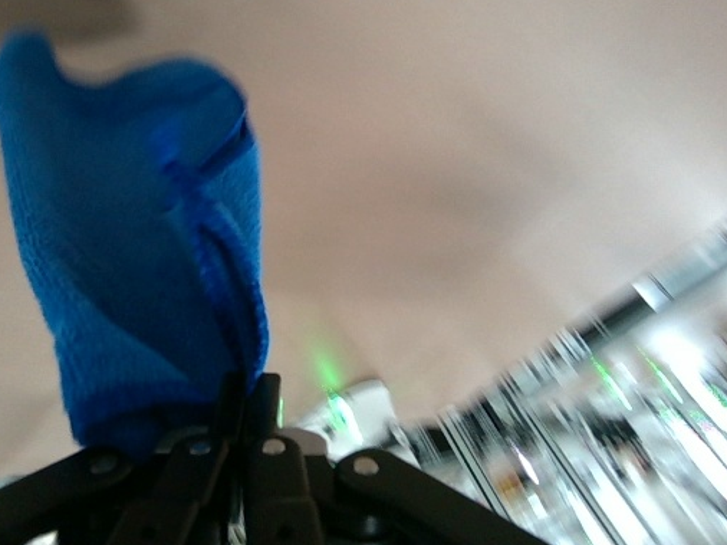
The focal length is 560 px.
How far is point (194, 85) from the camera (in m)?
0.26
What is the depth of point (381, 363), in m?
1.12
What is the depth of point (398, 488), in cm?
10.3
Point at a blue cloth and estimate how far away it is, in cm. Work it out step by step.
Position in the image: (131, 170)
Edges: (22, 256), (258, 215)
Span in pixels = sqrt((258 - 22)^2 + (256 - 215)^2) = 240 px
Real span: about 8.0 cm
Distance from the camera = focal length * real span / span in pixels = 560 * 8.0 / 240 = 18.7 cm
